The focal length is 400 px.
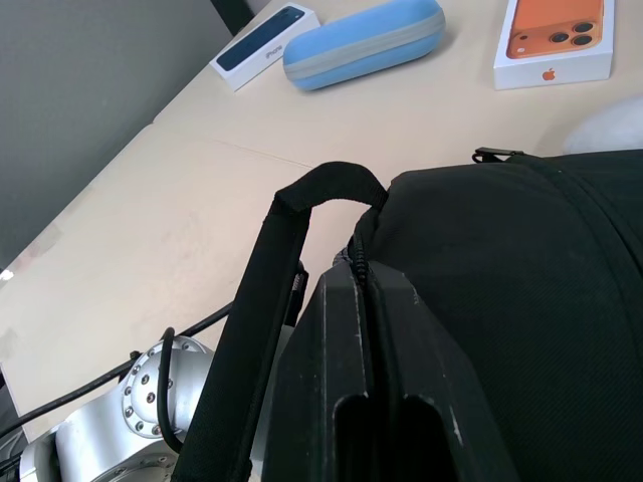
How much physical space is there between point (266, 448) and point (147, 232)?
0.46 metres

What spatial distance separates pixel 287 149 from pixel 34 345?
0.35m

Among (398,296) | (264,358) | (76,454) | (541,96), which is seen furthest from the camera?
(541,96)

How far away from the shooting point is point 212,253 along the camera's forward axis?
39.4 centimetres

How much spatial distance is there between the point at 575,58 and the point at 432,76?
0.13 m

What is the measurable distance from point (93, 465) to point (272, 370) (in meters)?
0.15

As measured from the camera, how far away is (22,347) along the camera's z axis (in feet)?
1.41

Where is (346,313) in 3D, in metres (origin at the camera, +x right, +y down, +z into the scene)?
(0.004, 0.013, 0.071)

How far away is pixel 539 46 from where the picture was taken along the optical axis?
349 mm

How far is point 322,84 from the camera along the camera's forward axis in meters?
0.48

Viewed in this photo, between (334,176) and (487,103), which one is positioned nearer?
(334,176)

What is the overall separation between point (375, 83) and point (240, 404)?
42.3 cm

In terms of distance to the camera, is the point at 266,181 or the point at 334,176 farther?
the point at 266,181

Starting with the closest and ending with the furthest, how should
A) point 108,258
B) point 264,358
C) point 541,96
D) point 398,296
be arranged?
1. point 398,296
2. point 264,358
3. point 541,96
4. point 108,258

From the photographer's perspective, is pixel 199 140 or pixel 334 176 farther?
pixel 199 140

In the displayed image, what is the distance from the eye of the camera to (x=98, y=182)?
2.000 feet

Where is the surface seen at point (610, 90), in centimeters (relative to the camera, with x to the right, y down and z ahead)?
(23.2, -12.1, 31.2)

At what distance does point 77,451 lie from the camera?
202mm

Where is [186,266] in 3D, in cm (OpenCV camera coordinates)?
(-13.6, 2.6, 39.6)

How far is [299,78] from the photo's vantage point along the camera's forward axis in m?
0.48

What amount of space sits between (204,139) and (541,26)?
0.42 meters

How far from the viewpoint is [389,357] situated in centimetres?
6.3

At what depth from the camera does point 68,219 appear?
0.58 meters
